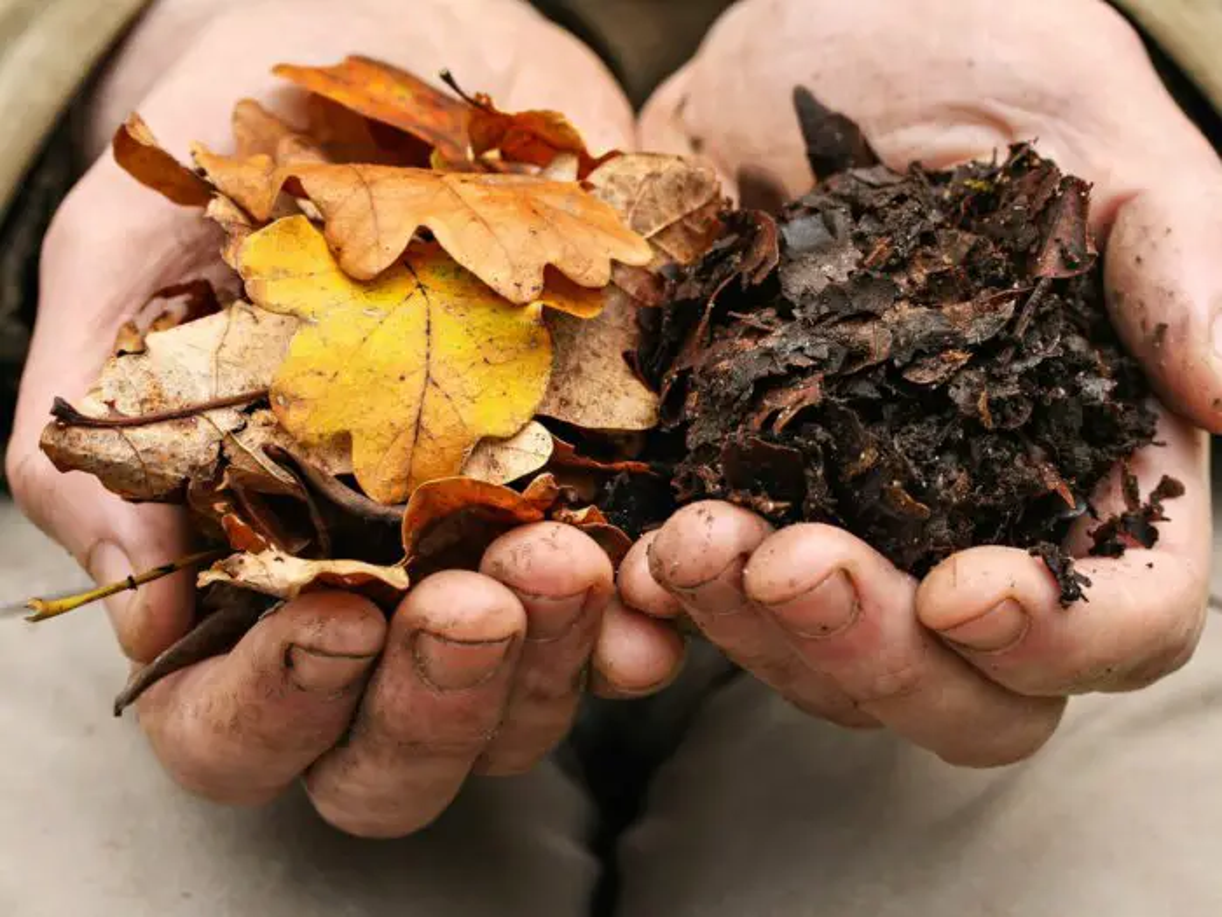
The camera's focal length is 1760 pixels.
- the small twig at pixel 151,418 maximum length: 3.3 centimetres
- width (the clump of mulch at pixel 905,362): 8.6 centimetres
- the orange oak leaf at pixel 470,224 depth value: 29.6 centimetres
